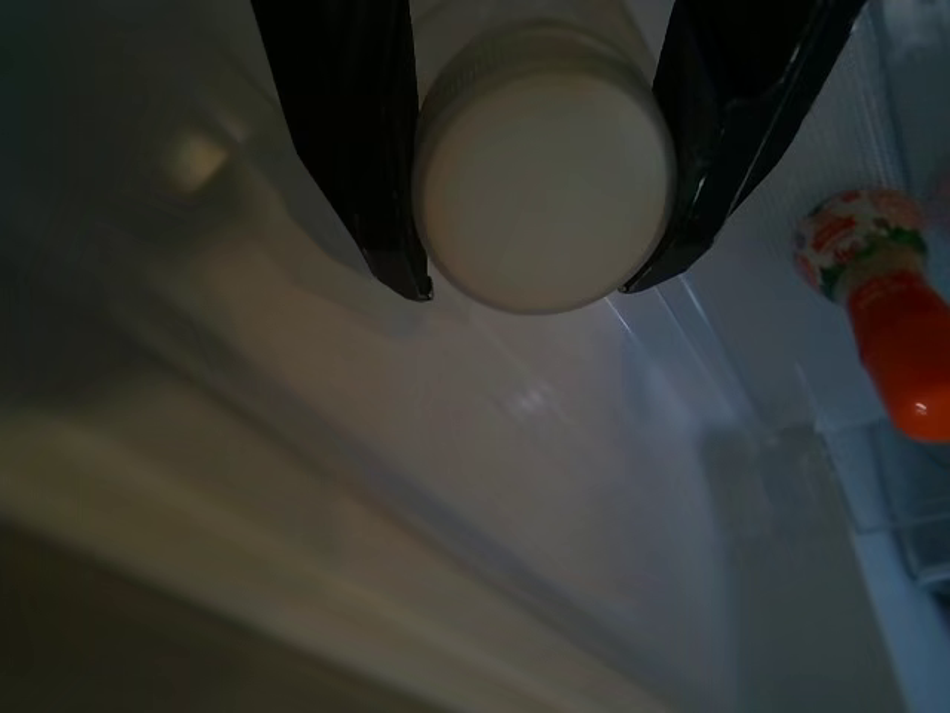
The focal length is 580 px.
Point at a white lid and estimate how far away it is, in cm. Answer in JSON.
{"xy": [544, 186], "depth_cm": 7.6}
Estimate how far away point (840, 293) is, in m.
0.24
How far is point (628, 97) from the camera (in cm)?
7.1
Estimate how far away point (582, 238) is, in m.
0.08
